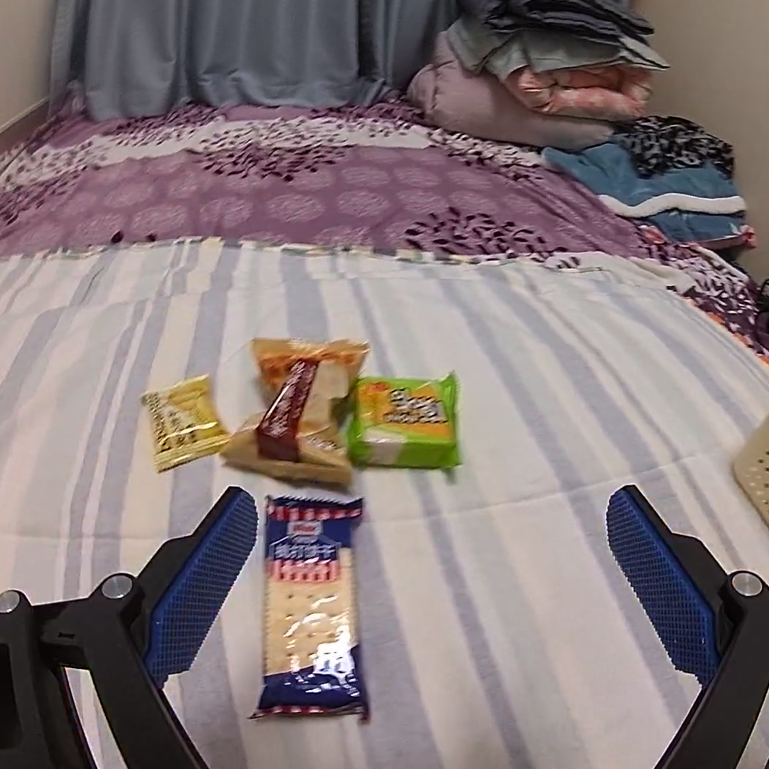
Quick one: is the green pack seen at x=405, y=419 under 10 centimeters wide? yep
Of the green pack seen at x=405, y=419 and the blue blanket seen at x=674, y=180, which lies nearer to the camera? the green pack
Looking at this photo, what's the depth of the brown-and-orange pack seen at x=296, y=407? roughly 25.3 centimeters
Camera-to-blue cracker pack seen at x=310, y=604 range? roughly 18.9 centimeters
